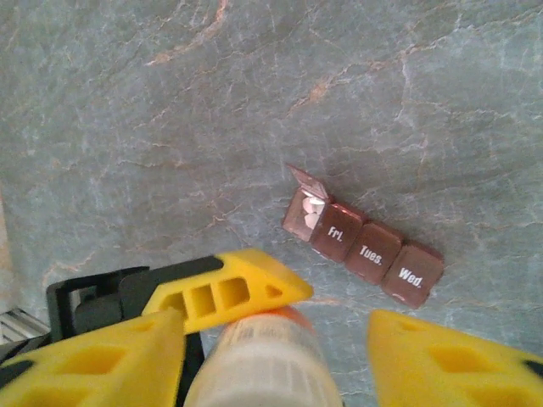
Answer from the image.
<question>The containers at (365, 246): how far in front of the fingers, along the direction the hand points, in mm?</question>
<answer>roughly 123 mm</answer>
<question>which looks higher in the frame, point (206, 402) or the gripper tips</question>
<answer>the gripper tips</answer>
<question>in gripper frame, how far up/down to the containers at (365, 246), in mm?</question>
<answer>down 56 mm</answer>
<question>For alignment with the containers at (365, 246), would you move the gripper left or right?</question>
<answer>right</answer>
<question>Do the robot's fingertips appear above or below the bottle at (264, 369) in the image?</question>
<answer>above</answer>
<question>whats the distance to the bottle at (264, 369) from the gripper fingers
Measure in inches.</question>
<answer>roughly 0.7 in</answer>
